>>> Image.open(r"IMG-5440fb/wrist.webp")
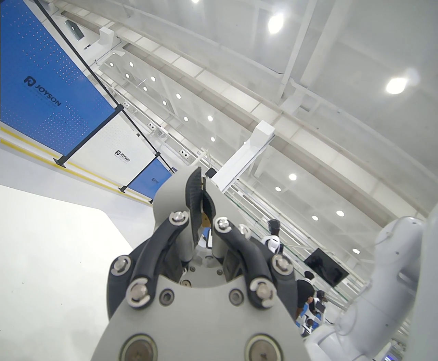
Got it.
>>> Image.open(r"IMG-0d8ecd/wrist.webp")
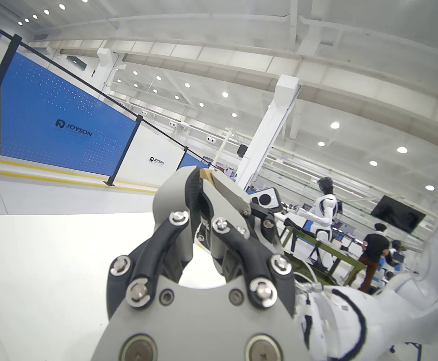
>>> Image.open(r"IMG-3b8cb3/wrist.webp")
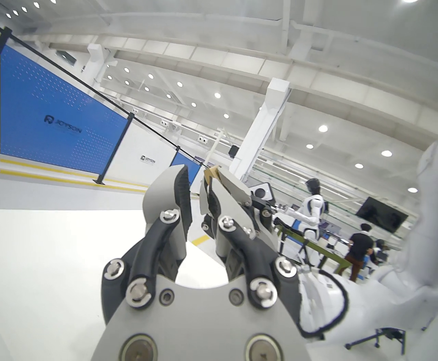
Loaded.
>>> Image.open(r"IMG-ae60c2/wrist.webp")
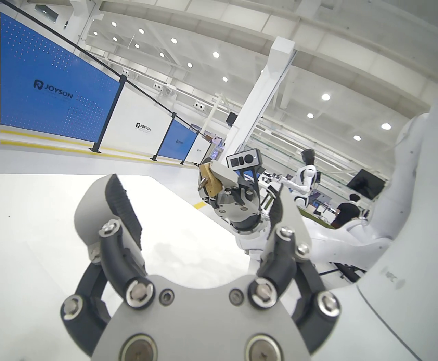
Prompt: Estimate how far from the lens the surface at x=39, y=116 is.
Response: Approximately 1689 mm.

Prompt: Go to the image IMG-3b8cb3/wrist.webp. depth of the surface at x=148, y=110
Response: 7787 mm from the camera.

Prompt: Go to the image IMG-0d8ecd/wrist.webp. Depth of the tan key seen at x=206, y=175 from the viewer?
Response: The depth is 151 mm.

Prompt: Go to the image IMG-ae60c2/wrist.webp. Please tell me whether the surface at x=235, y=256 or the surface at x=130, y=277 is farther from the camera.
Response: The surface at x=235, y=256 is further.

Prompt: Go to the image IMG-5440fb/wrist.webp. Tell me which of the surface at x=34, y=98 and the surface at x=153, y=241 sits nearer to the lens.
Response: Closer: the surface at x=153, y=241

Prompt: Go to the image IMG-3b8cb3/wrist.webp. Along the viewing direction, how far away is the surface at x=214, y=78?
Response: I'd estimate 6101 mm.

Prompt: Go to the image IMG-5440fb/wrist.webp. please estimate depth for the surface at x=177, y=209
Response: 106 mm or so.

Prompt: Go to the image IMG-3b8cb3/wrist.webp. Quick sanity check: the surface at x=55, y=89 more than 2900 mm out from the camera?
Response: No

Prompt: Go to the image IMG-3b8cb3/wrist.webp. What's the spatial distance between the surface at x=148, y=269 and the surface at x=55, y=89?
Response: That's roughly 2344 mm.

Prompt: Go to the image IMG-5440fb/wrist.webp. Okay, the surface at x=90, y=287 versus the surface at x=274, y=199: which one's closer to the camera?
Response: The nearer one is the surface at x=90, y=287.

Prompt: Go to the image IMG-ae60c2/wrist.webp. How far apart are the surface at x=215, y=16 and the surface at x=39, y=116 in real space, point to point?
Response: ~5672 mm

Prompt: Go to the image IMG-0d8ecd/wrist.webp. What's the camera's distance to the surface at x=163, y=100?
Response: The camera is 7951 mm from the surface at x=163, y=100.

